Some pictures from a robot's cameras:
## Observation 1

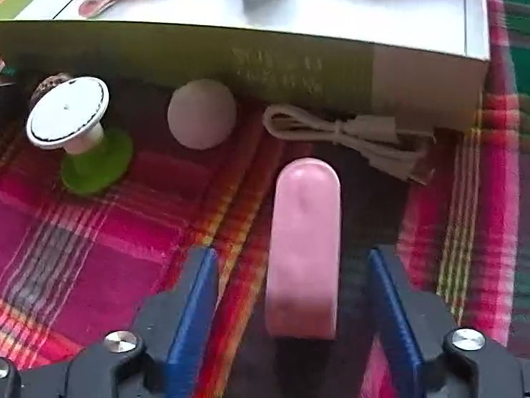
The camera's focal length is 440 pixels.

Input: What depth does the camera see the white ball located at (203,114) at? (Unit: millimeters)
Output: 152 millimetres.
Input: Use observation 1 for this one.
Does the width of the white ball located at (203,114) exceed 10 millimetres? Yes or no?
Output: Yes.
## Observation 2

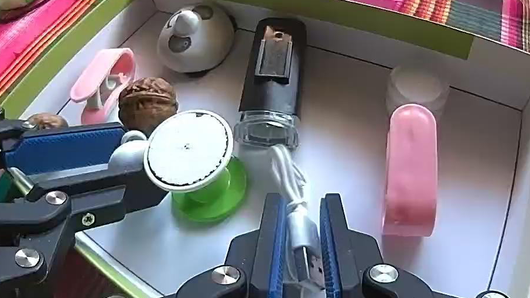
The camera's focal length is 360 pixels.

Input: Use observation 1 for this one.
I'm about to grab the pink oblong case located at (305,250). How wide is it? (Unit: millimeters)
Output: 18 millimetres.
